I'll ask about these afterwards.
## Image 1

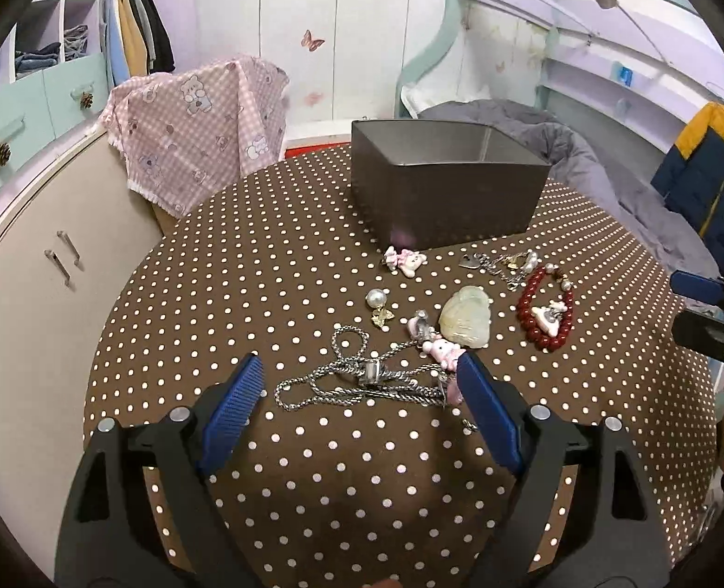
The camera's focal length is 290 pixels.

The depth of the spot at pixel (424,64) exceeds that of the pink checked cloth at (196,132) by 547 millimetres.
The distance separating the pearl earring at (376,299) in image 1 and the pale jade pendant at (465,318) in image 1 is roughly 51 millimetres.
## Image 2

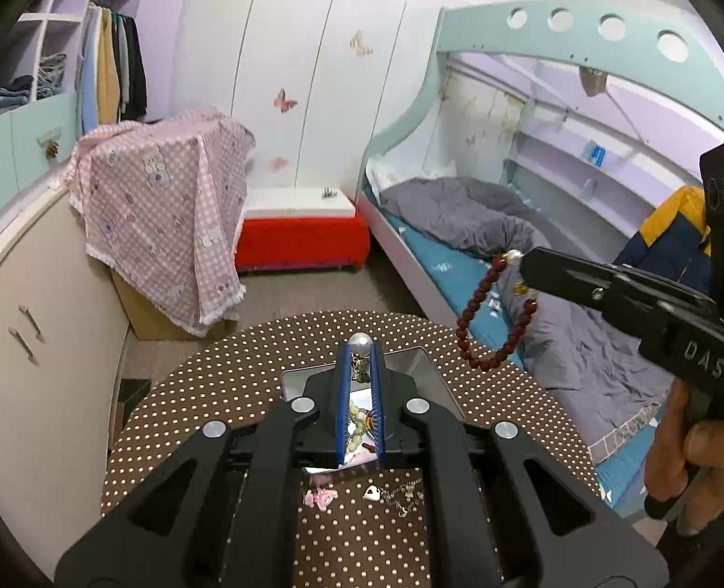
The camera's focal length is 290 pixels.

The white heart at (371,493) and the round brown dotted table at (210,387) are 193 millimetres apart.
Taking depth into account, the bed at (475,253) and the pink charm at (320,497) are 1157 millimetres apart.
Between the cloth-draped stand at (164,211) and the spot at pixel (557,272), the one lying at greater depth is the cloth-draped stand at (164,211).
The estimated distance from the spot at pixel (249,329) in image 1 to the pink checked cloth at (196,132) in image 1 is 856 millimetres.
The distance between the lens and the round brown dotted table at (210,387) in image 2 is 263 millimetres.
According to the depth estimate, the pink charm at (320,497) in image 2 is 202 millimetres from the camera.
